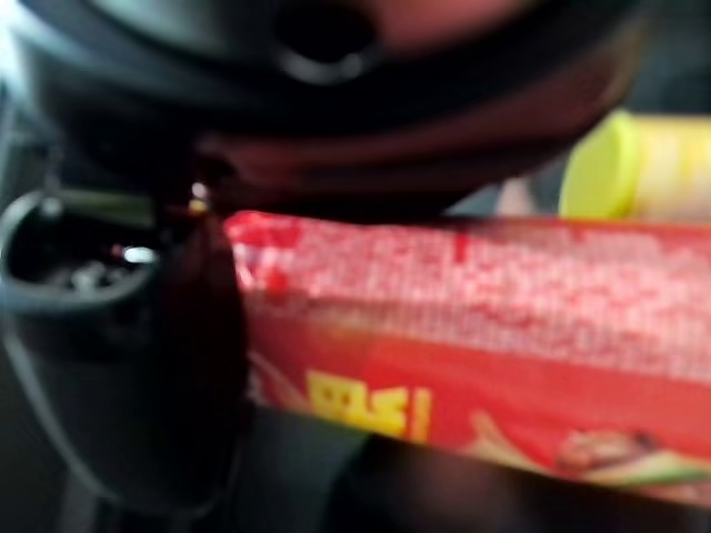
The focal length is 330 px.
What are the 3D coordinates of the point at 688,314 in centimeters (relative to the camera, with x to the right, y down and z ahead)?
(7.1, 0.8, 7.1)

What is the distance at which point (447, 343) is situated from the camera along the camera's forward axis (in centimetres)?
7.6

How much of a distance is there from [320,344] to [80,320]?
1.82 inches

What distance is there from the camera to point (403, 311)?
79mm

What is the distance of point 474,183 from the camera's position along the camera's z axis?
0.067m

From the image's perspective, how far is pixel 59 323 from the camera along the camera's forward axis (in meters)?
0.049

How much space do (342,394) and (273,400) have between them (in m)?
0.019

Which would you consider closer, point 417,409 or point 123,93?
point 123,93

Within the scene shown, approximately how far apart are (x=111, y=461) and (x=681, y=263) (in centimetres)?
13.0

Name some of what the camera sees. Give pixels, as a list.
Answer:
- red can (477, 323)

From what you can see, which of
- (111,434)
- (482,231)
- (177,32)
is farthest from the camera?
(482,231)

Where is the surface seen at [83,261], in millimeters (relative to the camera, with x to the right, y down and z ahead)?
(-44, -3, 55)

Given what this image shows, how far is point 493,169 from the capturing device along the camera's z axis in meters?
0.063

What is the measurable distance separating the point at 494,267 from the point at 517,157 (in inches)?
1.07

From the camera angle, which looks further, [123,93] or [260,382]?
[260,382]

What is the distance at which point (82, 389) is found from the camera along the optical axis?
57mm

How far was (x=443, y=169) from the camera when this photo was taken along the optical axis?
0.062 metres

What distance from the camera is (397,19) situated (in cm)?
4.3
